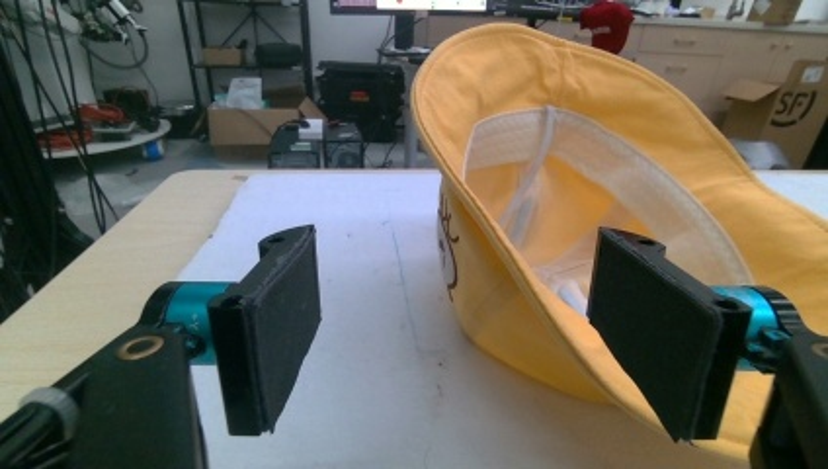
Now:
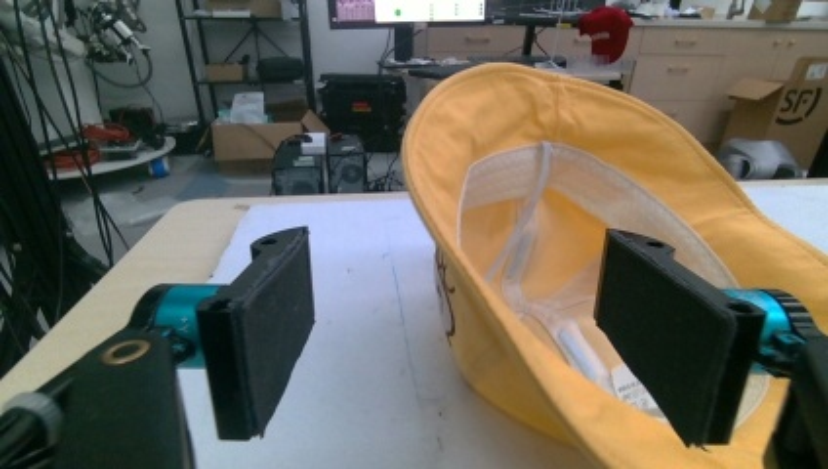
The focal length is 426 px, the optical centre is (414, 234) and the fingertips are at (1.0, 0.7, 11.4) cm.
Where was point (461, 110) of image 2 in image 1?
[469, 66]
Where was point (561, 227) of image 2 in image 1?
[562, 195]
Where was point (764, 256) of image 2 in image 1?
[762, 220]
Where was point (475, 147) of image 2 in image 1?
[481, 105]
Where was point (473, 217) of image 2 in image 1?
[476, 179]
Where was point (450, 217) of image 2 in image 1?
[457, 167]
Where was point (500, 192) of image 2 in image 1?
[504, 154]
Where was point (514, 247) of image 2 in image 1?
[515, 212]
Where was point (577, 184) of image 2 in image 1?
[579, 151]
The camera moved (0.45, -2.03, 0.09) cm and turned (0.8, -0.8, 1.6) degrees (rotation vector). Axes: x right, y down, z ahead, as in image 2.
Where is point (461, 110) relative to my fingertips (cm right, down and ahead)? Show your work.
Match in image 1: (469, 66)
Lens distortion: small
Without the rotation = (469, 66) rotated by (-0.8, 0.8, -1.6) degrees = (470, 71)
Shift in y = 71 − 110 = -39 px
Pixels from centre = 71 − 234 = -163 px
Depth = (focal length × move down − pixels from centre × move ahead) / shift = (426 × (-2.03) − (-163) × 0.09) / (-39) = (-864.78 − (-14.67)) / (-39) = -850.11 / (-39) = 21.8 cm
Right of the camera = (x − centre x) × depth / focal length = (461 − 414) × 21.8 / 426 = 2.4 cm
Down from the camera = (y − centre y) × depth / focal length = (110 − 234) × 21.8 / 426 = -6.3 cm
From the fingertips = (right, down, depth) − fingertips = (2.4, -6.3, 21.8) − (1.0, 0.7, 11.4) = (1.4, -7.0, 10.4) cm
Between the fingers? no
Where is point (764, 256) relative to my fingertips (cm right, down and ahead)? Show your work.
Match in image 1: (762, 220)
Lens distortion: small
Without the rotation = (762, 220) rotated by (-0.8, 0.8, -1.6) degrees = (771, 216)
Shift in y = 216 − 256 = -40 px
Pixels from centre = 216 − 234 = -18 px
Depth = (focal length × move down − pixels from centre × move ahead) / shift = (426 × (-2.03) − (-18) × 0.09) / (-40) = (-864.78 − (-1.62)) / (-40) = -863.16 / (-40) = 21.6 cm
Right of the camera ≈ 18.0 cm
Down from the camera ≈ 1.2 cm
From the fingertips = (right, down, depth) − fingertips = (18.0, 1.2, 21.6) − (1.0, 0.7, 11.4) = (17.0, 0.5, 10.2) cm
Between the fingers? no
